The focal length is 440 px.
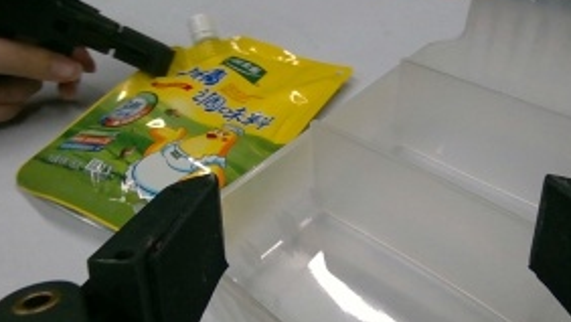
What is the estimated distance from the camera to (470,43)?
0.881 ft

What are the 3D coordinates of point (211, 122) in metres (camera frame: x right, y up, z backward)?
(-0.048, 0.025, -0.302)

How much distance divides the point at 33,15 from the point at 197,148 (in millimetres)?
132

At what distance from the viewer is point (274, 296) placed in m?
0.211

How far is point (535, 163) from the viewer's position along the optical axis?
0.214 metres

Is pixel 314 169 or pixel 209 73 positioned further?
pixel 209 73

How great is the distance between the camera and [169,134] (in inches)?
11.49

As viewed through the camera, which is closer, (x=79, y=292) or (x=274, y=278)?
(x=79, y=292)

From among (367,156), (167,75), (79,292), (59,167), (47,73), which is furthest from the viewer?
(167,75)

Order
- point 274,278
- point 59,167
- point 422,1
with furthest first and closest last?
point 422,1 → point 59,167 → point 274,278

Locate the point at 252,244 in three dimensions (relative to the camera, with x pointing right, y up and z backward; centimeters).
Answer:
(-1.6, -4.1, -21.9)

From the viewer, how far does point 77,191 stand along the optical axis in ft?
0.860

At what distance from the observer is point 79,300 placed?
0.063m

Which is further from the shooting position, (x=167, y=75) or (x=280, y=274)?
(x=167, y=75)

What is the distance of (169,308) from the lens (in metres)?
0.074

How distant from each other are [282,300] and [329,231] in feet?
0.151

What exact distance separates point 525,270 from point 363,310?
7.4 cm

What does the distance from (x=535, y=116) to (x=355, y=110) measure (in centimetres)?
9.1

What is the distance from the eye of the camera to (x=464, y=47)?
0.894 ft

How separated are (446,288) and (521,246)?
0.175 feet

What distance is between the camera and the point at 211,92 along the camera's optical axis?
32.8cm

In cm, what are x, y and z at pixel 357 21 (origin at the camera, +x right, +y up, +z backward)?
(7.1, 13.7, -43.3)

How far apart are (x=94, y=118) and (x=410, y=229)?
0.755 feet
